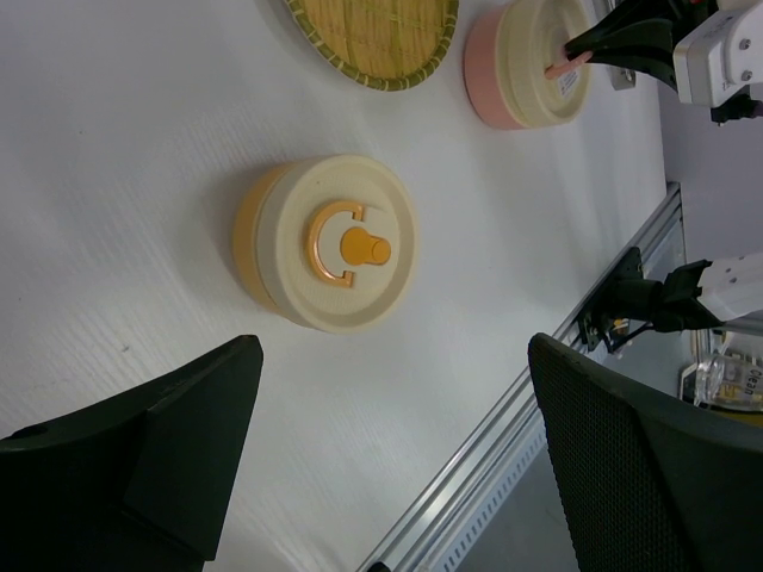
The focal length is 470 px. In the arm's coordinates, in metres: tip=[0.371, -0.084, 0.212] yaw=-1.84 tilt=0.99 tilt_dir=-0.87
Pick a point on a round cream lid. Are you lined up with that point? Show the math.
Round cream lid: pixel (337, 232)
Going straight down, the gripper lands at: (195, 293)
Error right in the picture ≈ 0.068 m
Error up in the picture ≈ 0.037 m
Picture right, in the arm's axes = (cos(yaw), sin(yaw)) = (cos(-1.84), sin(-1.84)) = (-0.266, -0.964)
Picture up, in the arm's axes = (-sin(yaw), cos(yaw)) = (0.964, -0.266)
Move = error right × picture right + error up × picture up = 0.068 × (-0.266, -0.964) + 0.037 × (0.964, -0.266) = (0.018, -0.075) m
Target = tip + move = (0.371, -0.084) + (0.018, -0.075) = (0.389, -0.159) m
Length of the move = √(0.018² + (-0.075)²) = 0.077 m
Lined up (within 0.02 m)? 0.077 ≥ 0.02, so no
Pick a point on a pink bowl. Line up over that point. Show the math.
Pink bowl: pixel (481, 54)
Going straight down, the gripper lands at: (195, 293)
Error right in the picture ≈ 0.249 m
Error up in the picture ≈ 0.196 m
Picture right, in the arm's axes = (cos(yaw), sin(yaw)) = (cos(-1.84), sin(-1.84)) = (-0.266, -0.964)
Picture up, in the arm's axes = (-sin(yaw), cos(yaw)) = (0.964, -0.266)
Move = error right × picture right + error up × picture up = 0.249 × (-0.266, -0.964) + 0.196 × (0.964, -0.266) = (0.123, -0.292) m
Target = tip + move = (0.371, -0.084) + (0.123, -0.292) = (0.494, -0.376) m
Length of the move = √(0.123² + (-0.292)²) = 0.317 m
Lined up before moving (within 0.02 m)? 0.317 ≥ 0.02, so no
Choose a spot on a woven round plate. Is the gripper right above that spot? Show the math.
Woven round plate: pixel (388, 44)
Going straight down, the gripper lands at: (195, 293)
Error right in the picture ≈ 0.149 m
Error up in the picture ≈ 0.184 m
Picture right, in the arm's axes = (cos(yaw), sin(yaw)) = (cos(-1.84), sin(-1.84)) = (-0.266, -0.964)
Picture up, in the arm's axes = (-sin(yaw), cos(yaw)) = (0.964, -0.266)
Move = error right × picture right + error up × picture up = 0.149 × (-0.266, -0.964) + 0.184 × (0.964, -0.266) = (0.138, -0.193) m
Target = tip + move = (0.371, -0.084) + (0.138, -0.193) = (0.509, -0.277) m
Length of the move = √(0.138² + (-0.193)²) = 0.237 m
Lined up (within 0.02 m)? 0.237 ≥ 0.02, so no
